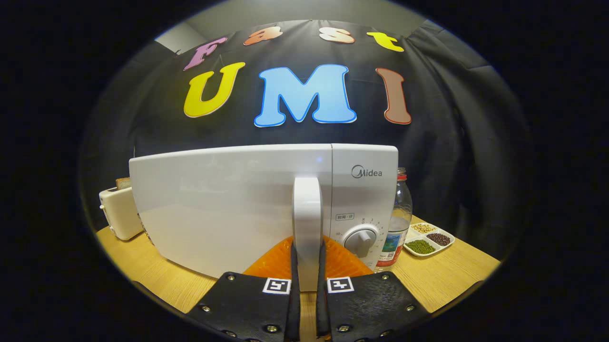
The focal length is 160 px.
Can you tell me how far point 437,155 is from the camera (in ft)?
1.602

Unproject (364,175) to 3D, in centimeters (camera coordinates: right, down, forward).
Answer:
(4.9, -0.2, 13.0)

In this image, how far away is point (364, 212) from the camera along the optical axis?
0.450ft

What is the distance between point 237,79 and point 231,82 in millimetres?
28

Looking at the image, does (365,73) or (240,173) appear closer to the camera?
(240,173)

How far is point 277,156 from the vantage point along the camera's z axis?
126mm

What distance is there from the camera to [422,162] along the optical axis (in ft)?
1.663

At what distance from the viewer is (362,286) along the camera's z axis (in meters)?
0.058

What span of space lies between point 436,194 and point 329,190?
26.02 inches

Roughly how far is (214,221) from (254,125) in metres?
0.415

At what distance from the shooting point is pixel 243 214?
0.446ft

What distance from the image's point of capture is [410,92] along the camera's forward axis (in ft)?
1.505

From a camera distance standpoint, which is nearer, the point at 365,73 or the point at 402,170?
the point at 402,170

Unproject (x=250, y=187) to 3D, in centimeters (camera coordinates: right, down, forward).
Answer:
(-5.1, 1.0, 13.1)

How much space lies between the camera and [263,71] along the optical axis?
1.445 feet

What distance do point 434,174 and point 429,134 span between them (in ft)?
0.629

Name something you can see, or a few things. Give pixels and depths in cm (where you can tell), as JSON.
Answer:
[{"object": "round dial", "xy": [360, 240], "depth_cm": 13.6}, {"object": "cream toaster", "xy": [119, 211]}, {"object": "clear water bottle", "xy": [399, 223]}, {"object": "white microwave", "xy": [228, 199], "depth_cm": 13.3}, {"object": "wooden table", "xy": [452, 275]}]

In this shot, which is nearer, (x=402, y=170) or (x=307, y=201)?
(x=307, y=201)
